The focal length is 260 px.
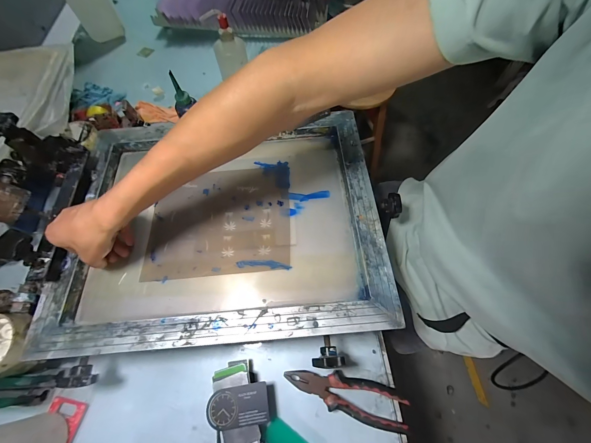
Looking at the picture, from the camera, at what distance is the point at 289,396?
1.348 ft

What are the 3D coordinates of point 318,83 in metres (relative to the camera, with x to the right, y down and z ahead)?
(0.020, -0.121, 0.224)

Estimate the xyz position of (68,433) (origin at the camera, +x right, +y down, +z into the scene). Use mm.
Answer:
(-346, 323, 389)

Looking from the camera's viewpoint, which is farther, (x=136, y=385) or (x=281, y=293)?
(x=136, y=385)

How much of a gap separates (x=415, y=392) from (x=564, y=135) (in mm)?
1183

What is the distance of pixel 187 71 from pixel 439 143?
145.4 centimetres

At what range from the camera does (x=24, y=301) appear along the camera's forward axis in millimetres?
351

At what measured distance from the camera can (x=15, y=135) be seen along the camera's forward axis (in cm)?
42.4

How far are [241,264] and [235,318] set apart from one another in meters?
0.085

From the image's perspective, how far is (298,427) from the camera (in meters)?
0.393

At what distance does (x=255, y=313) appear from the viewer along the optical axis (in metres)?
0.344

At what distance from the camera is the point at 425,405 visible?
1030 millimetres

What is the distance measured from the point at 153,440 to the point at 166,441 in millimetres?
20

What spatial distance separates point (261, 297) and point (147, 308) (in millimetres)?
167

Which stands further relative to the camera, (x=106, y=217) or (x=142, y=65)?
(x=142, y=65)

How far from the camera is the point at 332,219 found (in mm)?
429

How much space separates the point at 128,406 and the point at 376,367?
40.8 centimetres

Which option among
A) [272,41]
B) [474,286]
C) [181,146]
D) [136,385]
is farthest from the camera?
[272,41]

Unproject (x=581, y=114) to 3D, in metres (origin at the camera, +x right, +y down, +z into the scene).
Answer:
(0.201, -0.075, 0.180)

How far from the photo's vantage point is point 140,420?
0.403 m

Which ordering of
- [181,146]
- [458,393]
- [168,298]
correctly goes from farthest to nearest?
[458,393]
[168,298]
[181,146]

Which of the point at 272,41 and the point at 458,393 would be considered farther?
the point at 458,393

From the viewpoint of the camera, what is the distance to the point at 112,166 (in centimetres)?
47.6
